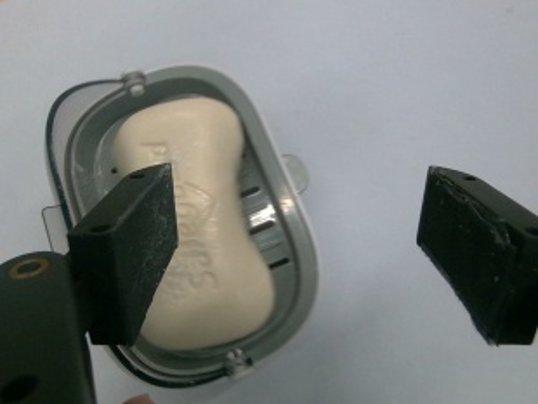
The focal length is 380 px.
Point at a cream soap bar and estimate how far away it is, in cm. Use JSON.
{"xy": [214, 207], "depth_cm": 12.6}
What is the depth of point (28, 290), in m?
0.064
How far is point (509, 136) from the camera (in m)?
0.215
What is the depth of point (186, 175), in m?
0.130
